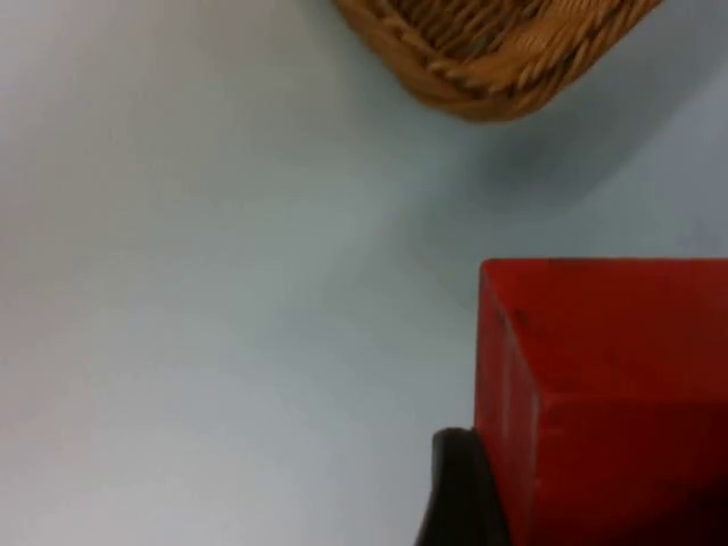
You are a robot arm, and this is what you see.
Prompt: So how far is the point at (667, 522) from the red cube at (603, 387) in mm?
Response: 17 millimetres

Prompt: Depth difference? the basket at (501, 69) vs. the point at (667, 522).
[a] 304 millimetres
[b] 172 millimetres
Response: b

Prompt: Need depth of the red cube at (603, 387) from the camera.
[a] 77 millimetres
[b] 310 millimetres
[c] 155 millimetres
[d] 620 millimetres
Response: a

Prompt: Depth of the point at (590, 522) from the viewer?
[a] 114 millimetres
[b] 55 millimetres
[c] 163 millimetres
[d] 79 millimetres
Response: d

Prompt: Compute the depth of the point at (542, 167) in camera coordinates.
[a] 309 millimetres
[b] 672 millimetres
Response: a

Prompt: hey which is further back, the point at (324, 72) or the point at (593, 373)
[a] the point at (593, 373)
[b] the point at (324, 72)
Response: b

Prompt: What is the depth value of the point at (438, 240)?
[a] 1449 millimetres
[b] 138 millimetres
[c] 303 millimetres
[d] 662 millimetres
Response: c

